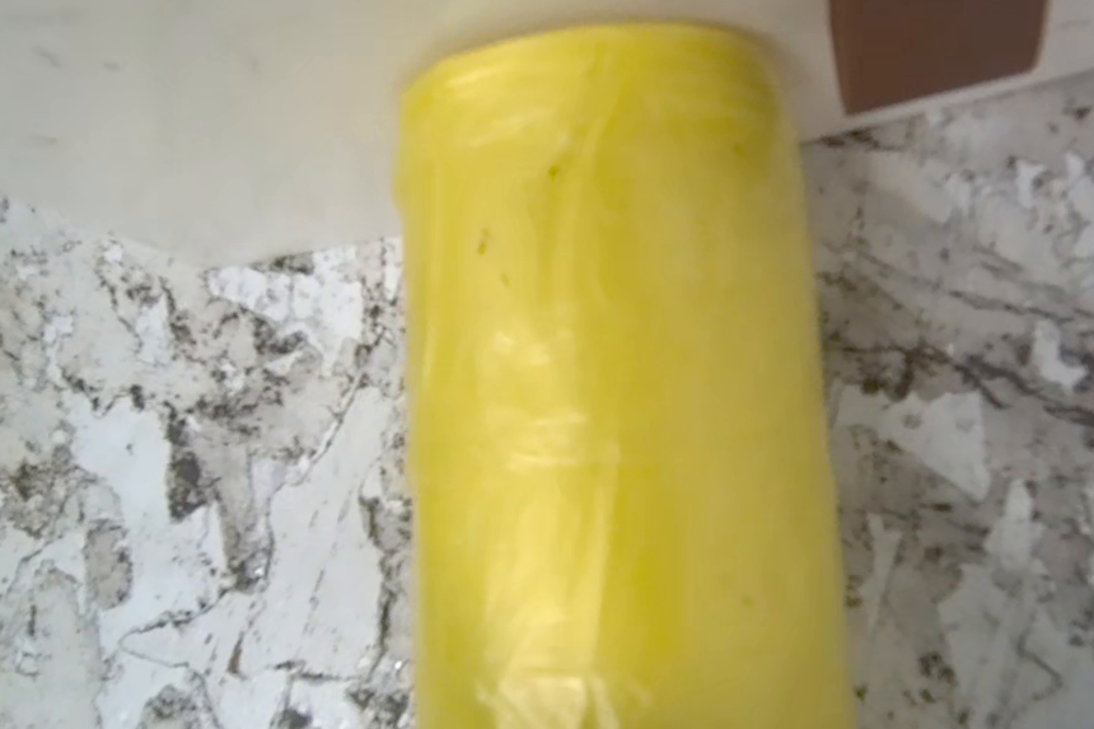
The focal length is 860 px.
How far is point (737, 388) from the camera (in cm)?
9.2
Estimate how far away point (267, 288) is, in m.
0.150
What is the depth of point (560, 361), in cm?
8.9
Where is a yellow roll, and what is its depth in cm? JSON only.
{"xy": [631, 653], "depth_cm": 8.4}
